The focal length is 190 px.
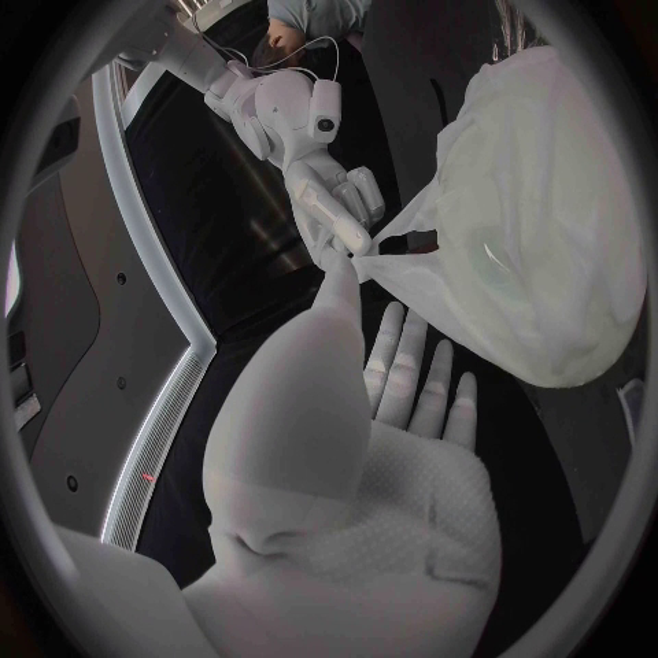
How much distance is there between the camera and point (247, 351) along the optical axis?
1.228 meters

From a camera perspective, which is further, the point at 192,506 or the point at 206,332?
the point at 206,332

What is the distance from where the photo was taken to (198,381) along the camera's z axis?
3.976 ft

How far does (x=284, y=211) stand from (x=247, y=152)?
1.191 feet

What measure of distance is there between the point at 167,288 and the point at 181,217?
42.5 cm

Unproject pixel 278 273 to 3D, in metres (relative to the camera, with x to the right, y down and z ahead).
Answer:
(-0.350, -0.303, 1.197)

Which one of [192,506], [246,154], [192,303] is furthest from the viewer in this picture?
[192,303]

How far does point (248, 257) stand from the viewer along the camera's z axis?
3.705ft

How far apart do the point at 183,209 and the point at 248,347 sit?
0.924 meters

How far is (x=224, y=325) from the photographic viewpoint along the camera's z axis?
1.402 meters

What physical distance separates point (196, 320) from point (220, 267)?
0.428 m

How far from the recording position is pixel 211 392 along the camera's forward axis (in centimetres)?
109.5

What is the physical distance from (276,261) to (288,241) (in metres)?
0.137

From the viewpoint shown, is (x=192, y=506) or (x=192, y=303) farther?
(x=192, y=303)

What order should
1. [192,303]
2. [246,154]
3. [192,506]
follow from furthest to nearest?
[192,303]
[246,154]
[192,506]

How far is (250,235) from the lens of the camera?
3.468ft

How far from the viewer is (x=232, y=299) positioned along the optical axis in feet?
4.212

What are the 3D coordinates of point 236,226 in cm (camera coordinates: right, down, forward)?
(-59.9, -52.2, 102.2)

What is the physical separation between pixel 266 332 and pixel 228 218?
664 millimetres

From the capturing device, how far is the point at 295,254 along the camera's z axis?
113.4cm

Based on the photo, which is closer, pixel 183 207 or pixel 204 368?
pixel 183 207

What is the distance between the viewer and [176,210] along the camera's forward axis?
3.013 ft

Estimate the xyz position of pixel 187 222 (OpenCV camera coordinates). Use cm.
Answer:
(-98.7, -58.8, 97.1)
